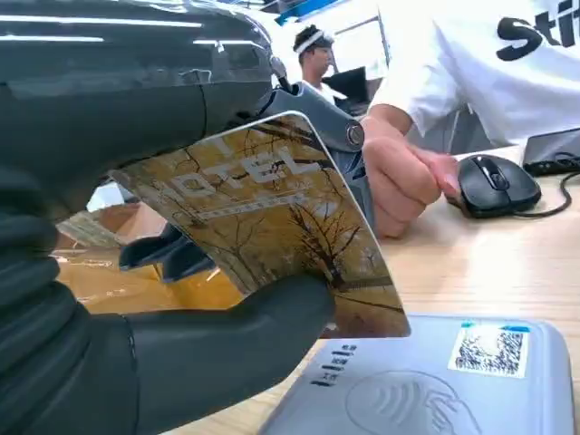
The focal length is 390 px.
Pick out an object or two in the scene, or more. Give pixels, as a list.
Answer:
- card (275, 226)
- sensor (447, 380)

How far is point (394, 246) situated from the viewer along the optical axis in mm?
329

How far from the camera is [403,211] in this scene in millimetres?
313

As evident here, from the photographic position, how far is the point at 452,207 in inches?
14.75

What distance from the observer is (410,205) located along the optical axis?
310 millimetres

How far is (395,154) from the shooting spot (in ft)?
0.991

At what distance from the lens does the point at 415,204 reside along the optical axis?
310 mm

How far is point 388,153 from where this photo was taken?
304mm
